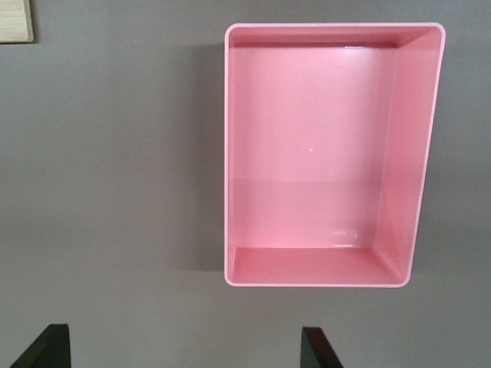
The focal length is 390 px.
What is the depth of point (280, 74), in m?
0.535
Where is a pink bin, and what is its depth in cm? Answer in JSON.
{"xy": [325, 156], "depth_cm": 56.4}
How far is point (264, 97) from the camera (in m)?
0.544
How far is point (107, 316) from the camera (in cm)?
65.0
